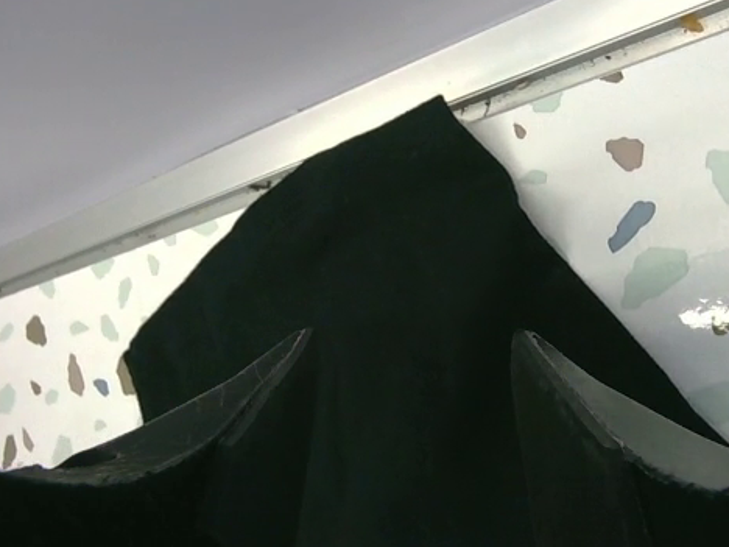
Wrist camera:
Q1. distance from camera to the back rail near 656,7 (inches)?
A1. 6.6 inches

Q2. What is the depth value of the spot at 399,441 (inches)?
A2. 7.7 inches

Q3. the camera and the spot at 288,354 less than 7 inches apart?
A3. yes

